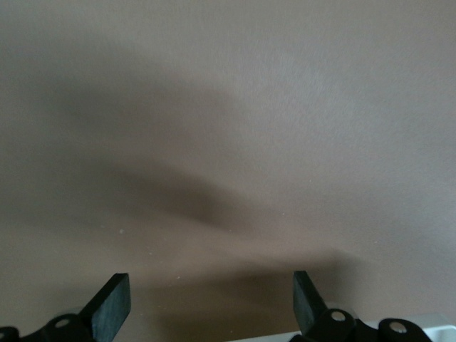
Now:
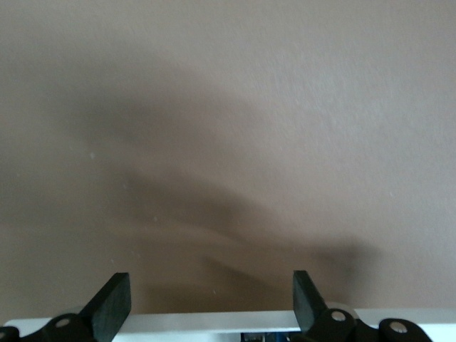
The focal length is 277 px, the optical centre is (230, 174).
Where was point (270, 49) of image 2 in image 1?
[270, 141]
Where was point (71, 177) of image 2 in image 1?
[104, 252]
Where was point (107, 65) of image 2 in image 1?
[133, 161]
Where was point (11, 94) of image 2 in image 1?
[50, 189]
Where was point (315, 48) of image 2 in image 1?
[308, 138]
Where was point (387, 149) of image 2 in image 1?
[369, 211]
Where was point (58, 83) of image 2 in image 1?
[91, 178]
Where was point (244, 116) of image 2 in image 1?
[251, 194]
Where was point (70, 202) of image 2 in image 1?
[104, 272]
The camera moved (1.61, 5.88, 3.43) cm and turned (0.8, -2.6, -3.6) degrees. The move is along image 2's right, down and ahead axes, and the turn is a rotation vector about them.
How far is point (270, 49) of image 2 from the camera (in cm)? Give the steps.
Match in image 1: (270, 141)
Lens distortion: small
Without the rotation = (270, 141) rotated by (-0.8, 2.6, 3.6) degrees = (285, 148)
Parallax in y = 148 - 49 = 99 px
Pixels from centre = 148 - 174 = -26 px
Depth = (focal length * move down - pixels from centre * move ahead) / parallax = (277 * 5.88 - (-26) * 3.43) / 99 = (1628.76 - (-89.18)) / 99 = 1717.94 / 99 = 17.4 cm
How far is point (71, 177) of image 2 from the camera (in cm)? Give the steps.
Match in image 1: (104, 252)
Lens distortion: small
Without the rotation = (104, 252) rotated by (-0.8, 2.6, 3.6) degrees = (114, 247)
Parallax in y = 247 - 177 = 70 px
Pixels from centre = 247 - 174 = 73 px
Depth = (focal length * move down - pixels from centre * move ahead) / parallax = (277 * 5.88 - 73 * 3.43) / 70 = (1628.76 - 250.39) / 70 = 1378.37 / 70 = 19.7 cm
